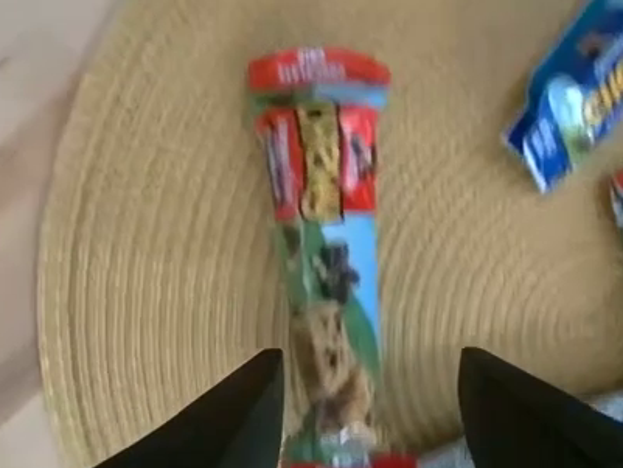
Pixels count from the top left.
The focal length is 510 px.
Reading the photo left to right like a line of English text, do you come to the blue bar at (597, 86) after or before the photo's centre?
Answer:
after
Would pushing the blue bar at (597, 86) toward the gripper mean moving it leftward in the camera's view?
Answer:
yes
